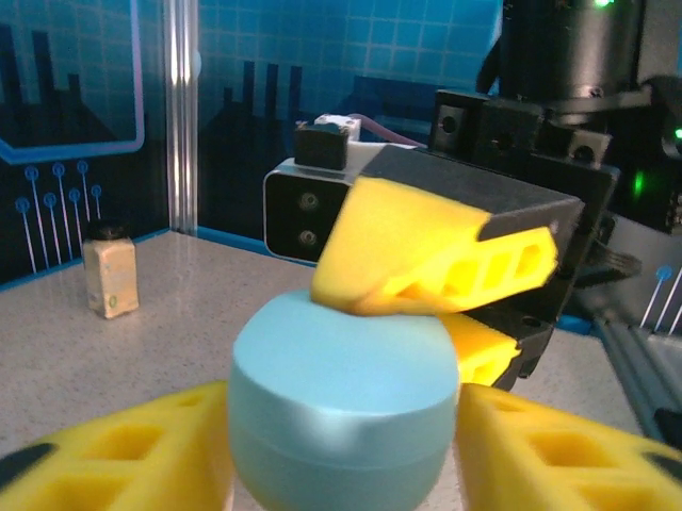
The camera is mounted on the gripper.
What's the end-to-end length of the little bottle, in metres? Just the number.
Answer: 0.111
